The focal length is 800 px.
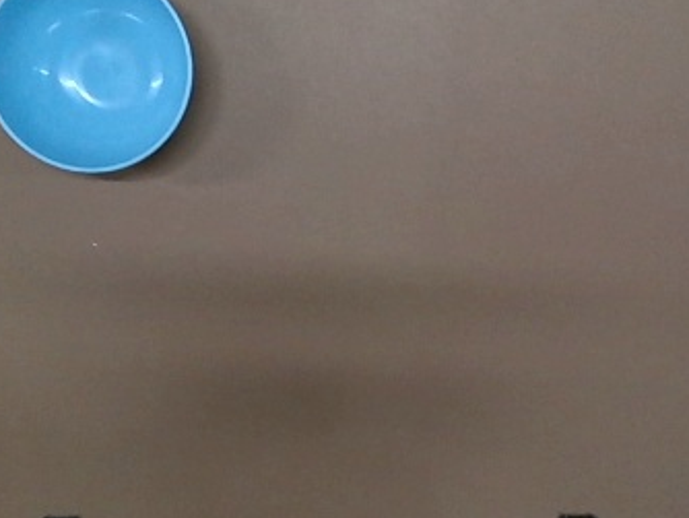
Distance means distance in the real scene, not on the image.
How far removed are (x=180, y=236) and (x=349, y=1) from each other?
20.6 cm

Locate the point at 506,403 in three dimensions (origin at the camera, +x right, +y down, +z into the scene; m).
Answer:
(0.122, 0.108, 0.602)

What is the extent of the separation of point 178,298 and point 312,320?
99 mm

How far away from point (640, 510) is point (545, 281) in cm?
19.9

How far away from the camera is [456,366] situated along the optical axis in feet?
1.960

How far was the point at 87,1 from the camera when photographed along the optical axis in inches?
20.71

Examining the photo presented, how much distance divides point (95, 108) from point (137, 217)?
8.2 cm

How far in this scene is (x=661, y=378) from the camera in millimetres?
599

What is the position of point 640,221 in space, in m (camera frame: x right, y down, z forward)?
(0.217, -0.027, 0.578)

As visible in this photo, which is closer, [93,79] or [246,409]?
[93,79]

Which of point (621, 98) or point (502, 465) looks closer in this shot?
point (621, 98)

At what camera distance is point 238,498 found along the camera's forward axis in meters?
0.617

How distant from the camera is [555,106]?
0.563 m

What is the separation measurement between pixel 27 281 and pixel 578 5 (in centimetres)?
44.2

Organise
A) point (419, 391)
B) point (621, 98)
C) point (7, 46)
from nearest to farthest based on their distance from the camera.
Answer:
point (7, 46) → point (621, 98) → point (419, 391)

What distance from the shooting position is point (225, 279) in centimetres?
58.7

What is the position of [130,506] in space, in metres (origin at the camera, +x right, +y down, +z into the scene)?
(-0.162, 0.187, 0.618)

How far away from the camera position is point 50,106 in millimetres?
544

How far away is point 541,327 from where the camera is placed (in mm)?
592

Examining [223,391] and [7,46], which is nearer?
[7,46]

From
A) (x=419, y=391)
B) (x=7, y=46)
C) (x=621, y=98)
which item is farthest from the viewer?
(x=419, y=391)

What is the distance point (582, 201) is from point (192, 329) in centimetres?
30.0

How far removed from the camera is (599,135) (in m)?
0.567
